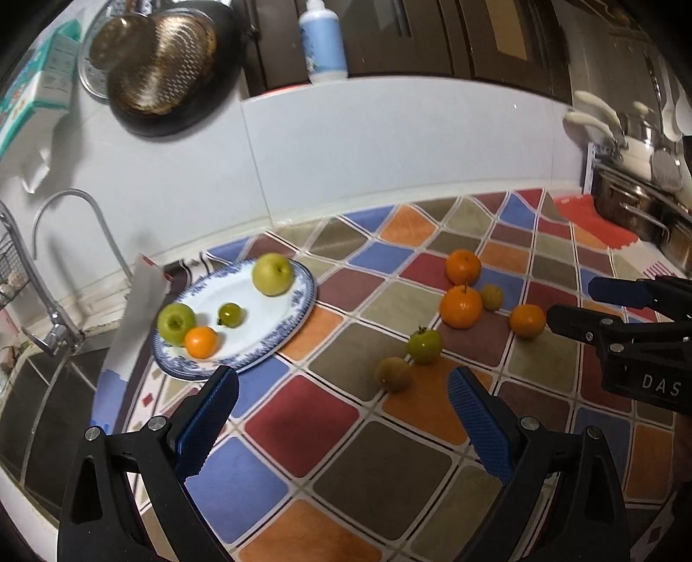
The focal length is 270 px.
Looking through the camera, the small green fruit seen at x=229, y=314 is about 0.274 metres away.
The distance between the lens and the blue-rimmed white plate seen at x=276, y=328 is 0.261 metres.
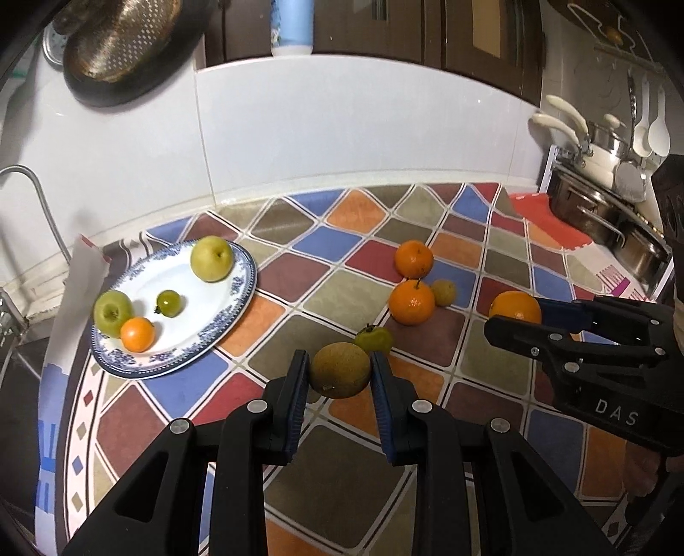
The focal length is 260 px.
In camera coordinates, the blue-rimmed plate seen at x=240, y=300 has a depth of 0.239 metres.
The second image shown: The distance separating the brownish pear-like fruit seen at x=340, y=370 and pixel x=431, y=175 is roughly 0.420 metres.
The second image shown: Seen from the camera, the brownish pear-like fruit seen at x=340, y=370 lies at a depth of 0.106 metres.
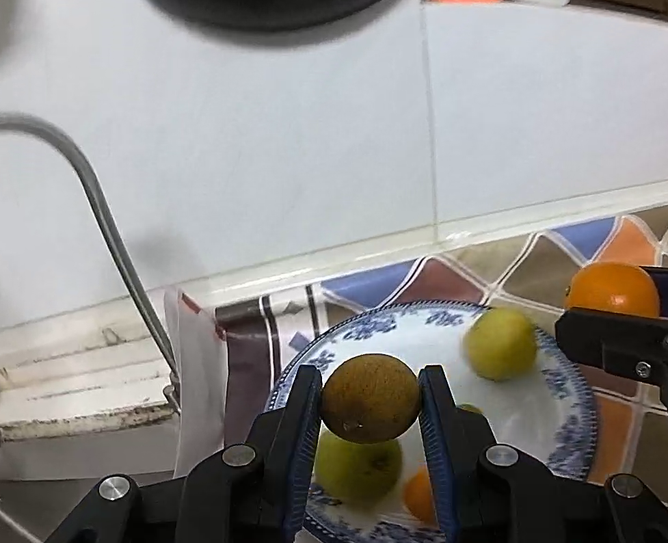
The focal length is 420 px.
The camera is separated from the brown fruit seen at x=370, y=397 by 0.105 metres.
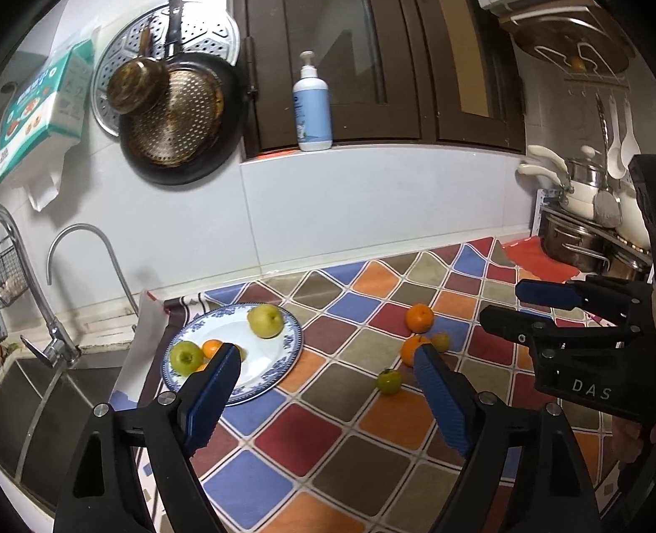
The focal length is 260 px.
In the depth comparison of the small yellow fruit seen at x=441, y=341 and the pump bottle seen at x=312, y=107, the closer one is the small yellow fruit.
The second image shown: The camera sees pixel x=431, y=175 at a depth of 0.414 metres.
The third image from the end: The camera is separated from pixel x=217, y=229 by 0.334 metres.
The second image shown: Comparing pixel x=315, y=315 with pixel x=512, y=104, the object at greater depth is pixel x=512, y=104.
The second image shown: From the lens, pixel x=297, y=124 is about 0.307 metres away.
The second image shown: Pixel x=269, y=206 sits 0.342 metres from the camera.
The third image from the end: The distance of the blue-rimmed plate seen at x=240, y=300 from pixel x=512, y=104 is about 0.604 metres.
